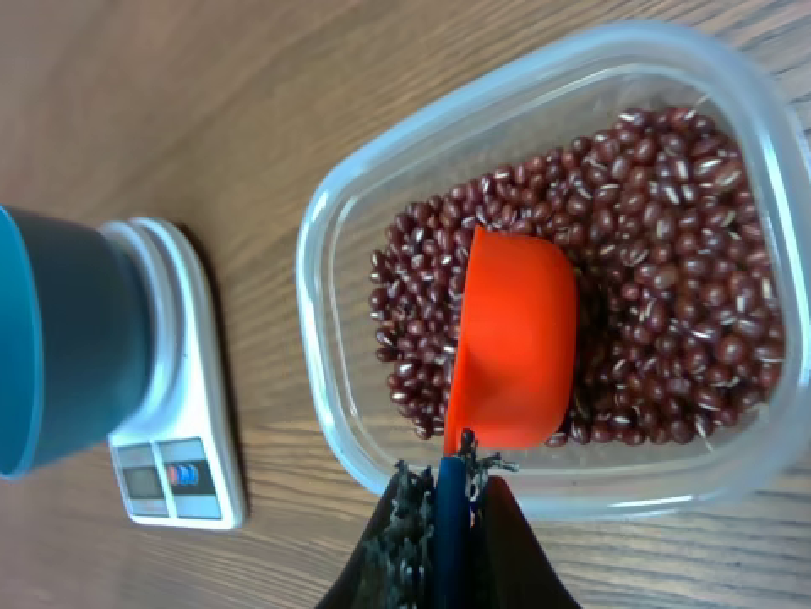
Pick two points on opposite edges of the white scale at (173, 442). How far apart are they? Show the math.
Physical span: about 21.6 cm
Edge pixels: (136, 218), (185, 527)
Span in pixels = sqrt((185 - 136)^2 + (527 - 218)^2) = 313 px
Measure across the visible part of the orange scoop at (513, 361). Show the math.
Physical span: about 5.7 cm
Edge pixels: (502, 446), (531, 237)
Span in pixels = sqrt((531 - 502)^2 + (446 - 237)^2) = 211 px
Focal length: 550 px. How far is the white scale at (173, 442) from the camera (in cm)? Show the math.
Depth = focal length * physical span / span in pixels = 550 * 21.6 / 313 = 38.0 cm
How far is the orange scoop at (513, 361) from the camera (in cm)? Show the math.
Depth = focal length * physical span / span in pixels = 550 * 5.7 / 211 = 14.9 cm
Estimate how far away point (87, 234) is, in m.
0.335
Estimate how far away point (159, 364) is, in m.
0.343
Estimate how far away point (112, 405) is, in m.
0.328
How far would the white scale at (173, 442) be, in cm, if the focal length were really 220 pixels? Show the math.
Depth = focal length * physical span / span in pixels = 220 * 21.6 / 313 = 15.2 cm
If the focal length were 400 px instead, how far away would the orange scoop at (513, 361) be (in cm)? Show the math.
Depth = focal length * physical span / span in pixels = 400 * 5.7 / 211 = 10.8 cm
